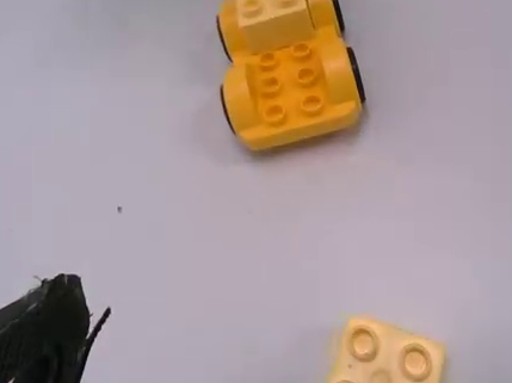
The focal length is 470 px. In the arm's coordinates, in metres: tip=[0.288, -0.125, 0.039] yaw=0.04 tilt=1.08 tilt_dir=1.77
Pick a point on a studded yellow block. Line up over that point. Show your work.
Studded yellow block: pixel (388, 370)
Going straight down, the gripper lands at: (364, 346)
Error right in the image ≈ 0.007 m
Error up in the image ≈ -0.006 m
Image right, in the arm's axes = (cos(yaw), sin(yaw)) = (cos(0.04), sin(0.04)) = (0.999, 0.040)
Image up, in the arm's axes = (-sin(yaw), cos(yaw)) = (-0.040, 0.999)
Move = error right · image right + error up · image up = 0.007 · (0.999, 0.040) + (-0.006) · (-0.040, 0.999) = (0.007, -0.006) m
New position = tip + move = (0.288, -0.125) + (0.007, -0.006) = (0.295, -0.131) m
Length of the move = √(0.007² + (-0.006)²) = 0.009 m
Lined up already (within 0.02 m)? 0.009 < 0.02, so yes
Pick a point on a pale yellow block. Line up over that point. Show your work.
Pale yellow block: pixel (271, 4)
Going straight down, the gripper lands at: (364, 346)
Error right in the image ≈ -0.028 m
Error up in the image ≈ 0.137 m
Image right, in the arm's axes = (cos(yaw), sin(yaw)) = (cos(0.04), sin(0.04)) = (0.999, 0.040)
Image up, in the arm's axes = (-sin(yaw), cos(yaw)) = (-0.040, 0.999)
Move = error right · image right + error up · image up = -0.028 · (0.999, 0.040) + 0.137 · (-0.040, 0.999) = (-0.033, 0.136) m
New position = tip + move = (0.288, -0.125) + (-0.033, 0.136) = (0.255, 0.011) m
Length of the move = √((-0.033)² + 0.136²) = 0.140 m
Lined up already (within 0.02 m)? 0.140 ≥ 0.02, so no
